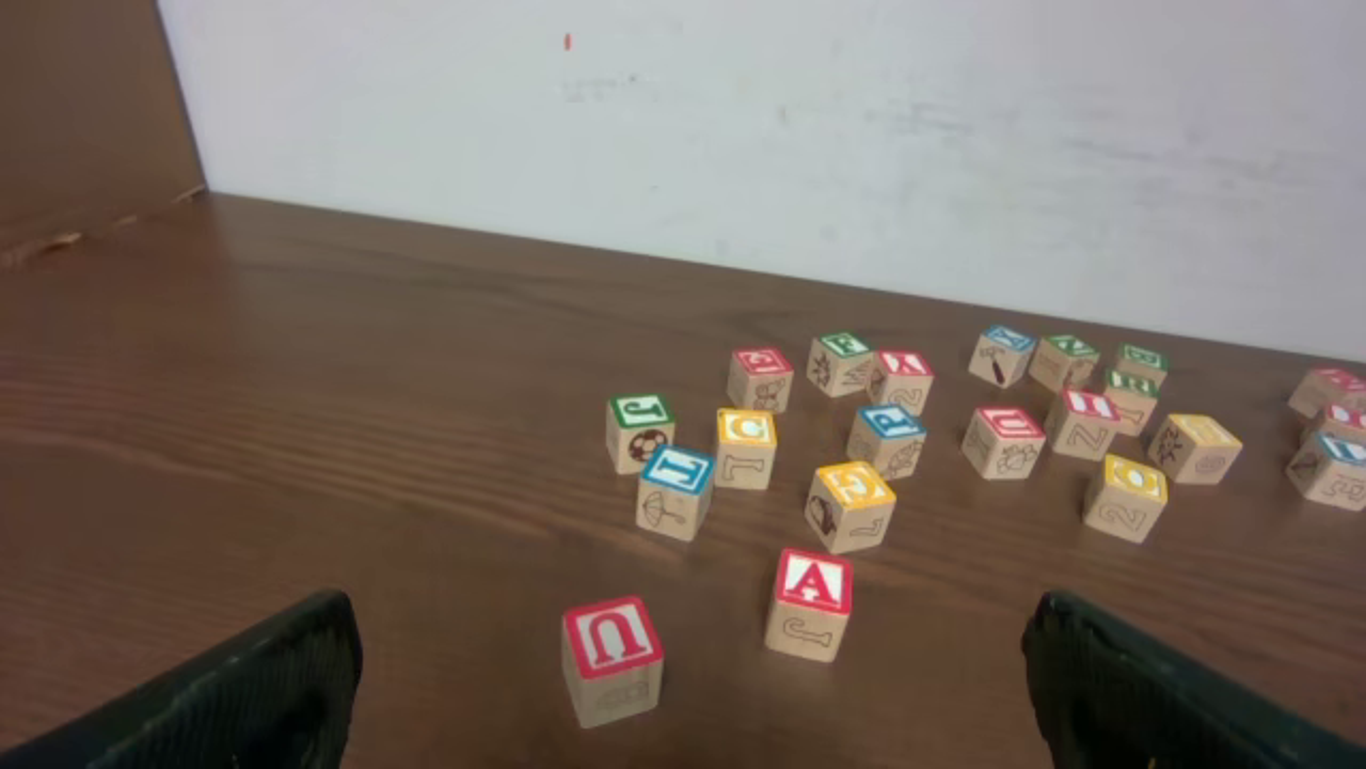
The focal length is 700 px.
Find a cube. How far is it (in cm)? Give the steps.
Position in the image: (812, 603)
Edges: (801, 656), (821, 553)
Apparent size = sqrt((821 - 801)^2 + (656 - 553)^2) = 105 px
Physical size: about 4.2 cm
Depth = focal length * physical size / apparent size = 700 * 4.2 / 105 = 28.0 cm
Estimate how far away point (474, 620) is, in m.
0.285
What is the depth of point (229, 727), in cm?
7.3
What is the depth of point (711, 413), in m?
0.427
